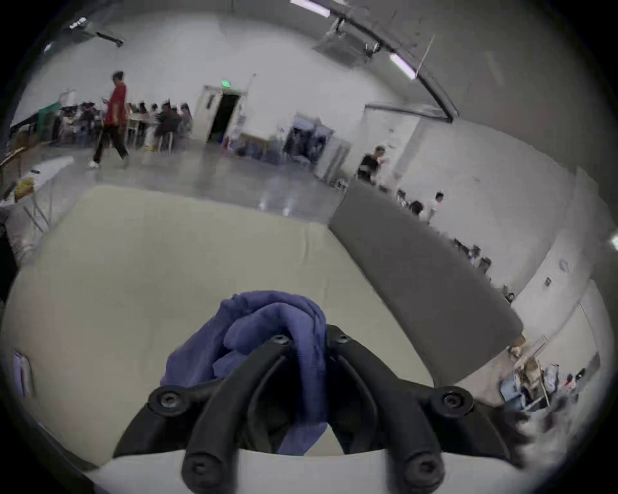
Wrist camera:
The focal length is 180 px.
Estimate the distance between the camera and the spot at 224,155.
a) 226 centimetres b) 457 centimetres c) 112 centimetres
b
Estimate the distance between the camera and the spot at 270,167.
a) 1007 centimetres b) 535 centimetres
b
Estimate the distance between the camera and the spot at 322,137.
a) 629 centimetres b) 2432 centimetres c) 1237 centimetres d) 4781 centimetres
a
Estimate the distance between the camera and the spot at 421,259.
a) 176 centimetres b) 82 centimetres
b
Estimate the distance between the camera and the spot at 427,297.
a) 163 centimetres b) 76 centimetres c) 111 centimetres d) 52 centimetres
b
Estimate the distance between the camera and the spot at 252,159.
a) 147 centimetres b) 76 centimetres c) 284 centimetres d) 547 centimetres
d
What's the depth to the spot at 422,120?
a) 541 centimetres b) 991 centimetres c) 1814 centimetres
a
